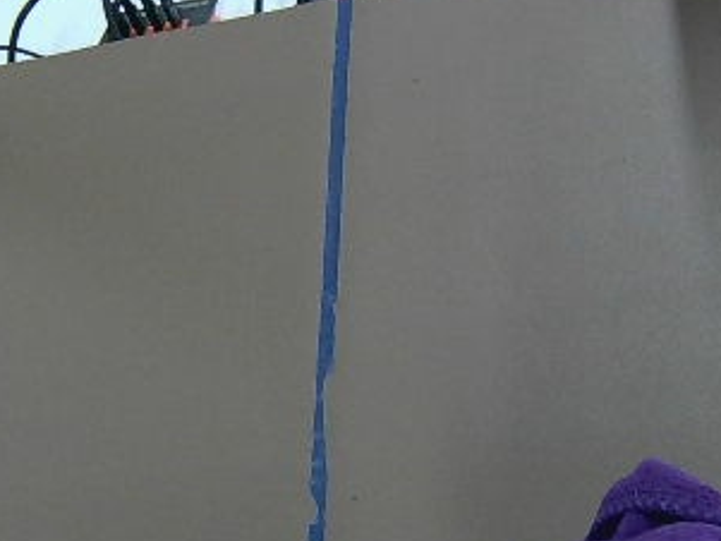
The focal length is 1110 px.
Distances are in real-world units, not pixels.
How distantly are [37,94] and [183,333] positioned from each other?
9.29 inches

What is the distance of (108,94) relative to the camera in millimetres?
775

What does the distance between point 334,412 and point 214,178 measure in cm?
18.7

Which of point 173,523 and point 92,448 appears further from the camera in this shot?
point 92,448

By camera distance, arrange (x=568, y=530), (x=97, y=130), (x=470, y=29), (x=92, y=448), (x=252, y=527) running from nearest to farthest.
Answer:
(x=568, y=530) < (x=252, y=527) < (x=92, y=448) < (x=470, y=29) < (x=97, y=130)

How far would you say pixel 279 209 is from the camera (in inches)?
26.90

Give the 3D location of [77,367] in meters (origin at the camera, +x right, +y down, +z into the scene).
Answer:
(-0.168, 0.059, 0.678)

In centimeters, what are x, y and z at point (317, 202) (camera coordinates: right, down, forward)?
(-2.5, -4.0, 67.7)

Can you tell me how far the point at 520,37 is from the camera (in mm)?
683

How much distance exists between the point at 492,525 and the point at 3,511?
28.9 centimetres

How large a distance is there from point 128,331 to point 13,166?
0.551 ft

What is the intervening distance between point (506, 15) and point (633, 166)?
0.140m

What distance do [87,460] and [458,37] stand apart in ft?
1.108

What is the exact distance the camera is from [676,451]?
53.1 centimetres

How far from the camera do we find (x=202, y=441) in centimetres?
62.6

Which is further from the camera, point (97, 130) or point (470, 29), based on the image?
point (97, 130)

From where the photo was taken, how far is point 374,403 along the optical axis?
0.601 metres

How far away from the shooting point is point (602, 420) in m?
0.552

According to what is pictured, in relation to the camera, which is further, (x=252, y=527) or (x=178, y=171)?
(x=178, y=171)

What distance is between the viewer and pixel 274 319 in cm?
64.8

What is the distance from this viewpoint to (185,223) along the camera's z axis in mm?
702

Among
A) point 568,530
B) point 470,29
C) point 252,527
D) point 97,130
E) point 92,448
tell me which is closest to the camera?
point 568,530

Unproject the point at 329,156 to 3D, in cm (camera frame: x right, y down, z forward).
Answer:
(-1.8, -6.8, 68.9)
